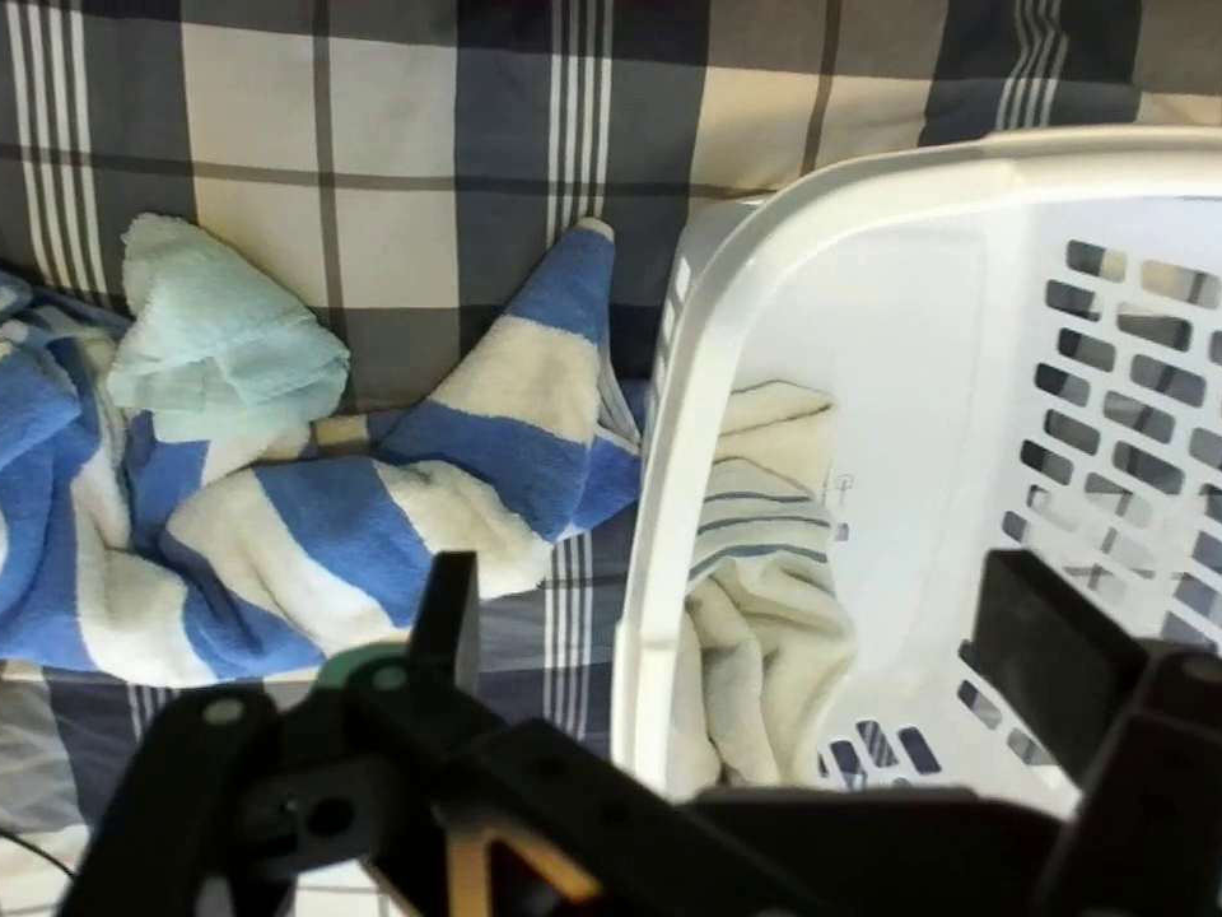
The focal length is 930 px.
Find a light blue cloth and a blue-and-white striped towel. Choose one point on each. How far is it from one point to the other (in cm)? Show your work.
Light blue cloth: at (232, 364), depth ≈ 56.9 cm
Blue-and-white striped towel: at (79, 545), depth ≈ 58.2 cm
Gap in the image plane ≈ 14.9 cm
Depth gap = 58.2 - 56.9 = 1.3 cm
Distance = sqrt(gap in the image plane^2 + depth gap^2) = sqrt(14.9^2 + 1.3^2) = 15.0 cm
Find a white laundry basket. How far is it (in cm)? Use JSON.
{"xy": [1064, 301], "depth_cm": 65.4}
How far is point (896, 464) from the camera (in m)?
0.727
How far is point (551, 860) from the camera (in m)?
0.082
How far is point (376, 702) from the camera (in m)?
0.110
